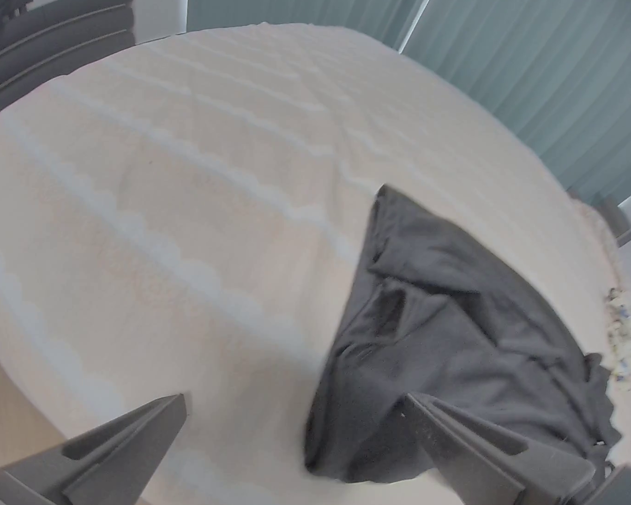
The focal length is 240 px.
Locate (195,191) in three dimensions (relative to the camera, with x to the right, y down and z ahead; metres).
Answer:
(-0.079, -0.043, 0.148)

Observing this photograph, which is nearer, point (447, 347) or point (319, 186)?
point (447, 347)

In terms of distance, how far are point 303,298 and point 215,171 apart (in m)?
0.11

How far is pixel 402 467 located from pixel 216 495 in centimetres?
8.9

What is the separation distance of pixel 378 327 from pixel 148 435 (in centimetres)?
12.0

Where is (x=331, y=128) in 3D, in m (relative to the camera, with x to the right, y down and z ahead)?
(0.019, -0.134, 0.248)

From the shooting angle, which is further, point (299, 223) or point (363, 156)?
point (363, 156)

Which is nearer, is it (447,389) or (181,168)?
(447,389)

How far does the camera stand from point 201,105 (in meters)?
0.21

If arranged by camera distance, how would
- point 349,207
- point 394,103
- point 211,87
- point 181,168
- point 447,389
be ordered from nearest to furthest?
1. point 447,389
2. point 181,168
3. point 349,207
4. point 211,87
5. point 394,103

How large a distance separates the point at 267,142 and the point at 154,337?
17.5 centimetres

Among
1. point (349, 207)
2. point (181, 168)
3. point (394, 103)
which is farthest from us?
point (394, 103)

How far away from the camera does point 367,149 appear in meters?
0.25

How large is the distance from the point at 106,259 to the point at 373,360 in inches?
6.14

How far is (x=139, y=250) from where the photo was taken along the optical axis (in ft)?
0.38

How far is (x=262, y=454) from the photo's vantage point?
3.34 inches

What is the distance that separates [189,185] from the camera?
5.90 inches

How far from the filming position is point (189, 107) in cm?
20.1

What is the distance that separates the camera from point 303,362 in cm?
11.5

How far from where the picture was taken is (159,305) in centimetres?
10.4

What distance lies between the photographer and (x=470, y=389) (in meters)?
0.12

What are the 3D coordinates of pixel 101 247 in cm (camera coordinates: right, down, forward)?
(-12.1, -0.6, 10.7)

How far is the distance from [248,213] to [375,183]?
12.6 cm
